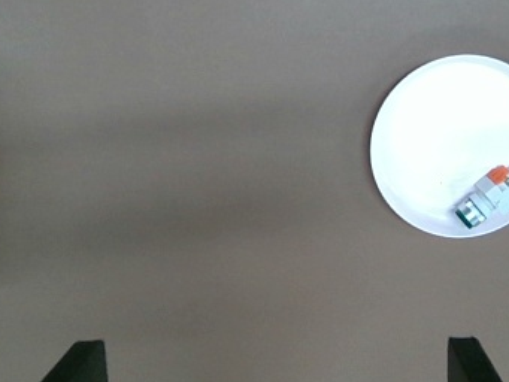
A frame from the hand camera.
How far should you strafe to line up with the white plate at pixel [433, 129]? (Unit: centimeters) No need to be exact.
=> Estimate: 13 centimeters right.
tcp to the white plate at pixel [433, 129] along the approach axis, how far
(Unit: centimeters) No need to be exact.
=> 42 centimeters in the pointing direction.
